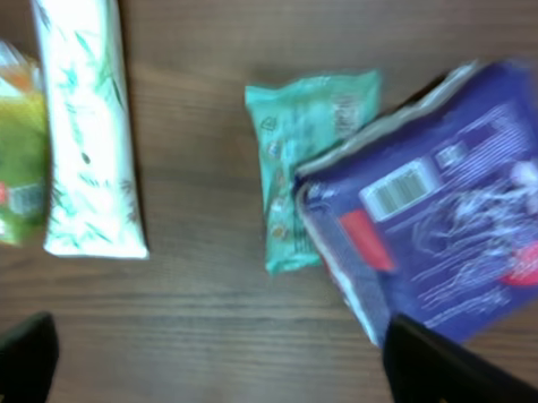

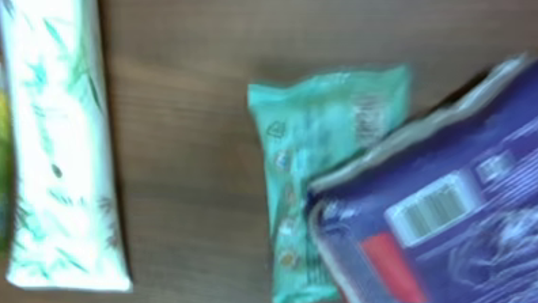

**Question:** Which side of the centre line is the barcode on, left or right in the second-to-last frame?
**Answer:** right

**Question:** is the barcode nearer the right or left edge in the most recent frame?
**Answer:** right

